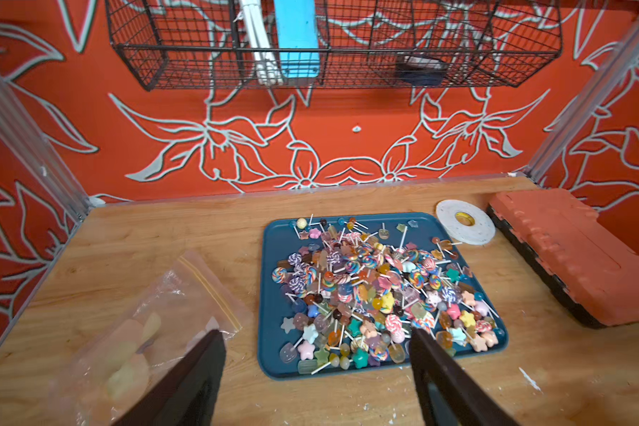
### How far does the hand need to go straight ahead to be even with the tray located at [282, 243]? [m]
It's 0.327 m.

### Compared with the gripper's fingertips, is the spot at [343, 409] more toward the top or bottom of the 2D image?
The spot at [343, 409] is closer to the bottom edge than the gripper's fingertips.

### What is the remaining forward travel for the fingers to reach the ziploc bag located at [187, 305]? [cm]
20.4 cm or so.

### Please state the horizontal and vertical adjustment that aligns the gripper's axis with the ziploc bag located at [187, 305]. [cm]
Move the gripper 19.7 cm left and 20.9 cm down.

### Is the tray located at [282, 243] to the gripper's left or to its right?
Going by the photo, left.

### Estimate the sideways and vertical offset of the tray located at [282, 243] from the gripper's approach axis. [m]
In gripper coordinates, pointing the fingers straight at the tray located at [282, 243] calls for a shift of 0.061 m left and 0.186 m down.

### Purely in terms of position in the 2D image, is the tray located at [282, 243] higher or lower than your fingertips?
The tray located at [282, 243] is higher in the 2D image.

